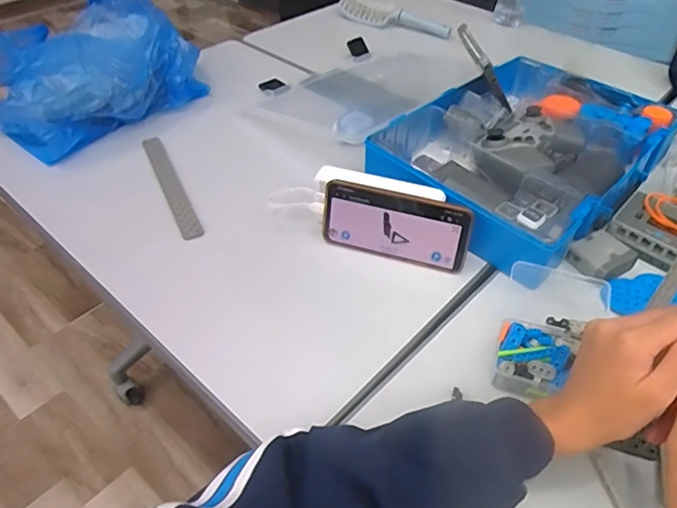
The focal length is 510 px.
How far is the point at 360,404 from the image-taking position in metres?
0.448

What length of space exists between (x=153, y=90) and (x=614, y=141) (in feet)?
2.128

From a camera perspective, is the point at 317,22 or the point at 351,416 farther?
the point at 317,22

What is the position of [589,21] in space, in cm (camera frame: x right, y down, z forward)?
(65.3, -60.2, 128.9)

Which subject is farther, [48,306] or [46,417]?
[48,306]

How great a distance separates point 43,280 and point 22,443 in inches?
17.49

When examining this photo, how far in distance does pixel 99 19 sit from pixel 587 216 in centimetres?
76.5

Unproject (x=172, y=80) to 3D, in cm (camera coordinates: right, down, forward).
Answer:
(-24.9, -26.1, 78.4)

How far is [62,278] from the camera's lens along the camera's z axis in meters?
1.354

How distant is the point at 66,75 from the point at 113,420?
2.358ft

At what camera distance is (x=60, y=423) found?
1.089 meters

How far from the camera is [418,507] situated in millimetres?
324

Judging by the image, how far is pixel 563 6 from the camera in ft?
4.278

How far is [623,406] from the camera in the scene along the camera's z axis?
0.329m

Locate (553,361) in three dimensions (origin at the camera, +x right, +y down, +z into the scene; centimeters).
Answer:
(19.0, 9.5, 43.7)

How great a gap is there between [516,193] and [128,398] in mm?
902

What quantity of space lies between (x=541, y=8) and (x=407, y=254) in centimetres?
110.8

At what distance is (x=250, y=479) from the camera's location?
14.22 inches

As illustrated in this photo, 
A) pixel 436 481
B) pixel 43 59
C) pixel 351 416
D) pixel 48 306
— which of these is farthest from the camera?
pixel 48 306

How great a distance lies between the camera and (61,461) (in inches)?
40.92

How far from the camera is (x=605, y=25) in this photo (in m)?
1.275

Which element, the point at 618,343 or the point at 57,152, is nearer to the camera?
the point at 618,343

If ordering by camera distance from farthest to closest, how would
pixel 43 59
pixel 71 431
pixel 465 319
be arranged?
pixel 71 431, pixel 43 59, pixel 465 319
